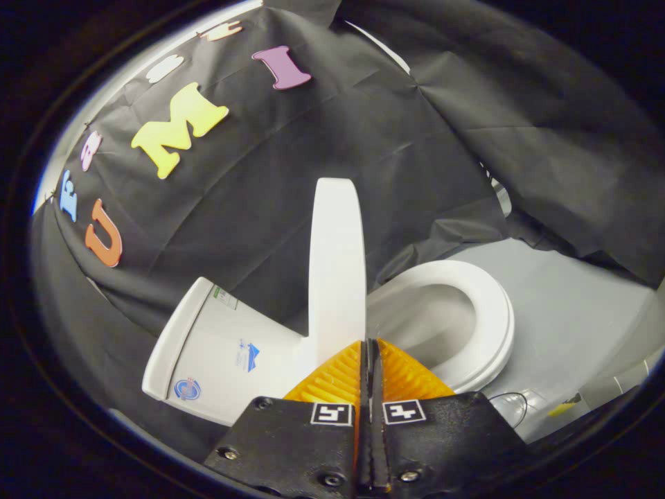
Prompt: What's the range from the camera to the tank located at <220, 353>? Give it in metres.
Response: 0.351 m.

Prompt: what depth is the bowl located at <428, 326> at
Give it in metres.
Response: 0.475 m.

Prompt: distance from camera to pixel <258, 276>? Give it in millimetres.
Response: 1038 mm.

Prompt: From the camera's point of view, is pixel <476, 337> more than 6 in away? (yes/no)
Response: Yes.

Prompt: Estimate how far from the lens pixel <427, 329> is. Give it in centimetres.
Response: 47.5 cm.

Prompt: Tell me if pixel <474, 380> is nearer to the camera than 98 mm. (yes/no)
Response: No.

